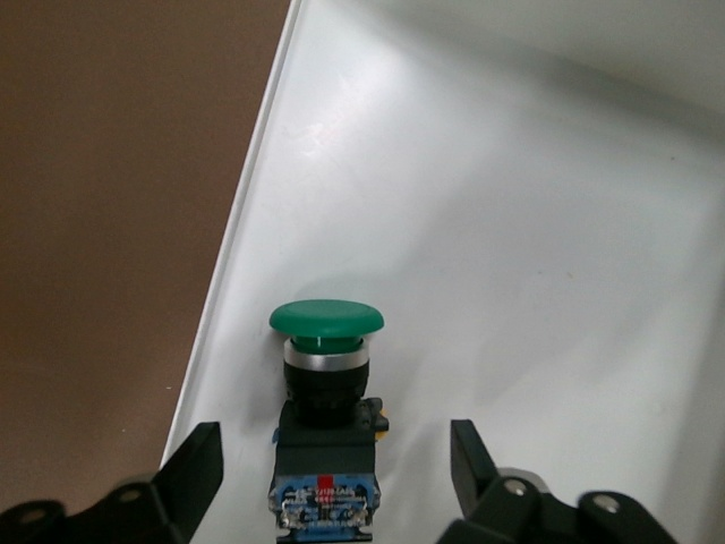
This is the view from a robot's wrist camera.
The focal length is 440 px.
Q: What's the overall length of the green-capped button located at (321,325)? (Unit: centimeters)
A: It's 3.6 centimeters long.
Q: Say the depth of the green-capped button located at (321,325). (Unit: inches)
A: About 5.4 inches from the camera.
